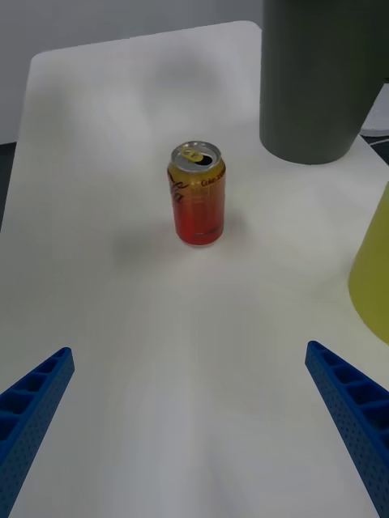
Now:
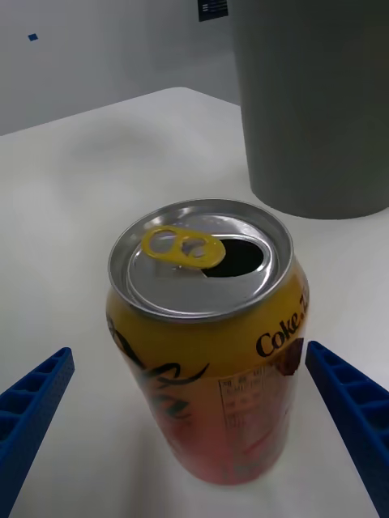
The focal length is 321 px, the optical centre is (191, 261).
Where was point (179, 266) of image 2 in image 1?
[189, 160]
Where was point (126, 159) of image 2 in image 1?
[189, 90]
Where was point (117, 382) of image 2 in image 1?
[160, 211]
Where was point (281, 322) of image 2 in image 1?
[209, 178]
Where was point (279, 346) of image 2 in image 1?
[209, 185]
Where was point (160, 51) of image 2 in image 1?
out of view
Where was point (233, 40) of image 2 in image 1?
[262, 43]
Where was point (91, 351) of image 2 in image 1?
[151, 197]
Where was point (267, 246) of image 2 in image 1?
[215, 159]
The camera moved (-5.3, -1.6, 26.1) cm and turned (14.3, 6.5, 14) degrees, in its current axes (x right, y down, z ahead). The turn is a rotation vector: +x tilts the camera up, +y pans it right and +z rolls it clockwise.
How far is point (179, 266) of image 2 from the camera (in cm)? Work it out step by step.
In image 1: (189, 160)
Lens distortion: small
With the camera's turn undone = (189, 160) rotated by (-14.3, -6.5, -14) degrees = (139, 250)
Parallax in x = 139 − 179 = -40 px
Pixels from centre = 139 − 191 = -52 px
Depth = (focal length × move right − pixels from centre × move ahead) ÷ parallax = (321 × (-5.3) − (-52) × 26.1) ÷ (-40) = (-1701.3 − (-1357.2)) ÷ (-40) = -344.1 ÷ (-40) = 8.6 cm
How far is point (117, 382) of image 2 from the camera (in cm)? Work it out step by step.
In image 1: (160, 211)
Lens distortion: small
With the camera's turn undone = (160, 211) rotated by (-14.3, -6.5, -14) degrees = (122, 304)
Parallax in y = 304 − 382 = -78 px
Pixels from centre = 304 − 261 = 43 px
Depth = (focal length × move down − pixels from centre × move ahead) ÷ parallax = (321 × (-1.6) − 43 × 26.1) ÷ (-78) = (-513.6 − 1122.3) ÷ (-78) = -1635.9 ÷ (-78) = 21.0 cm
